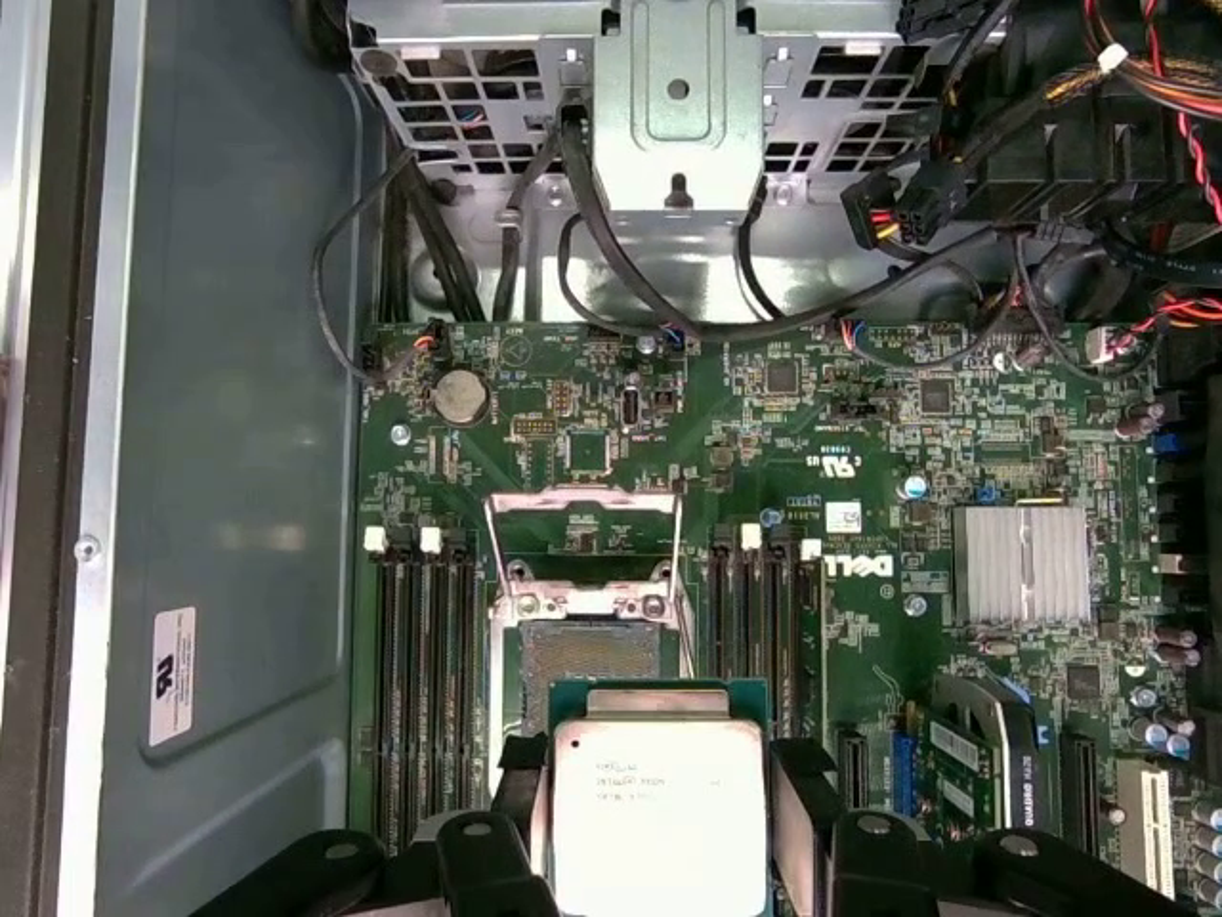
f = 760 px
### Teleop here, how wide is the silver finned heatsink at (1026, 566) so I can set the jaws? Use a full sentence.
A grasp on the silver finned heatsink at (1026, 566) requires a jaw opening of about 4.6 centimetres.

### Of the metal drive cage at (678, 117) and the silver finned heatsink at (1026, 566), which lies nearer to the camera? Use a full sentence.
Of the metal drive cage at (678, 117) and the silver finned heatsink at (1026, 566), the shallower in depth is the metal drive cage.

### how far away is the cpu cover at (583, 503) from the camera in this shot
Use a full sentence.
The cpu cover at (583, 503) is at a depth of 28.6 centimetres.

